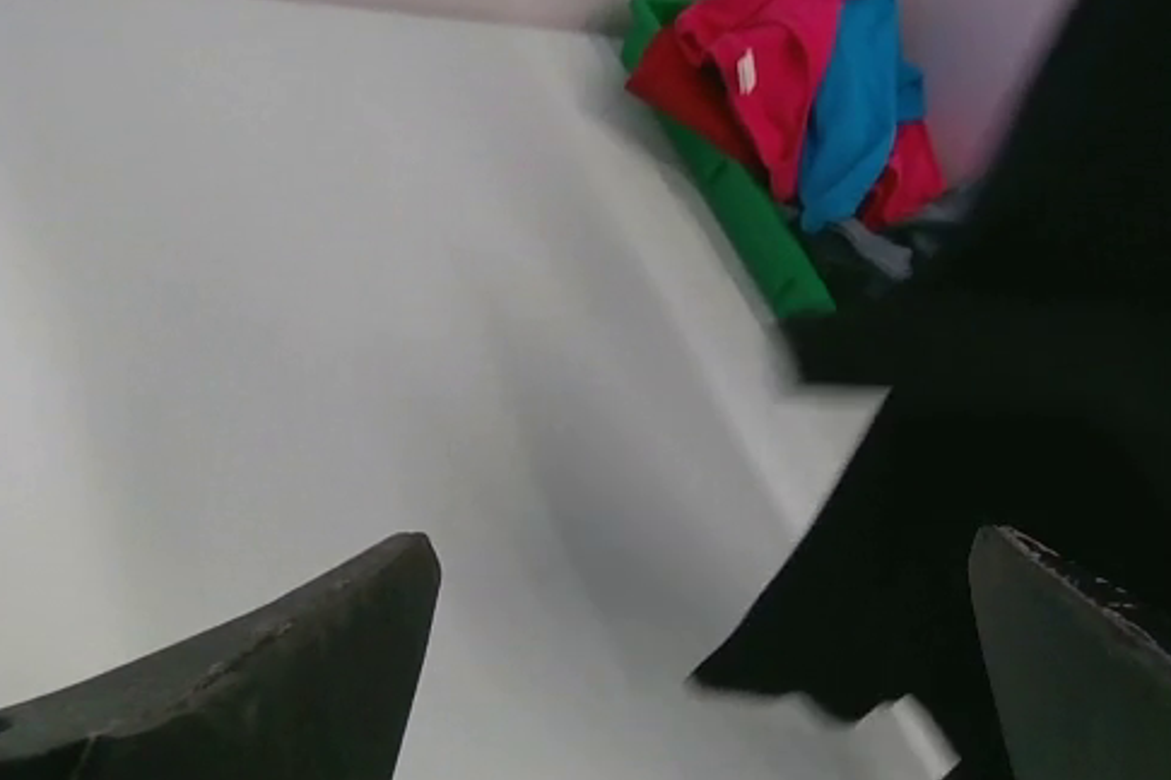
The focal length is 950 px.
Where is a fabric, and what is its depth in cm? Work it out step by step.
Position in the image: (767, 30)
Opposite edges: (687, 10), (822, 73)
Size in pixels = √((822 − 687)² + (73 − 10)²) = 149 px
Actual size ≈ 13.0 cm
Distance from the camera = focal length × actual size ÷ size in pixels = 950 × 13.0 ÷ 149 = 82.9 cm
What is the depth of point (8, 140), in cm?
52.0
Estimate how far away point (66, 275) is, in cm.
49.7
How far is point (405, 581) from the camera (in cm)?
13.6
